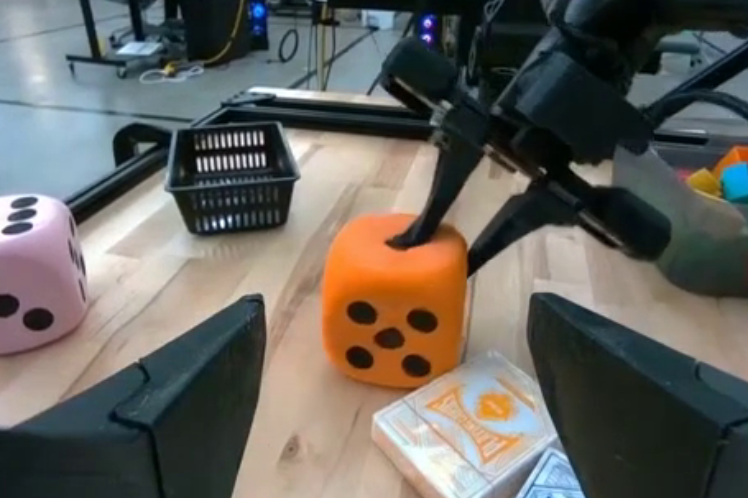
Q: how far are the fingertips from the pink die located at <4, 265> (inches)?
~11.7 inches
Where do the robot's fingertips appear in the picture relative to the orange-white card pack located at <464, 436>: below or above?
Above
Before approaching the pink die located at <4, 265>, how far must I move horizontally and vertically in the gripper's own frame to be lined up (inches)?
Left by 8.6 inches and down by 3.0 inches
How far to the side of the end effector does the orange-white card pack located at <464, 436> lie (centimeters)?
Right by 4.5 centimeters
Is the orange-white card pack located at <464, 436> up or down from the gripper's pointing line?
Down
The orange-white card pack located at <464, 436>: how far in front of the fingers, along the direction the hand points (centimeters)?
~11.8 centimeters
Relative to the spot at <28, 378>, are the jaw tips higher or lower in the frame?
Higher
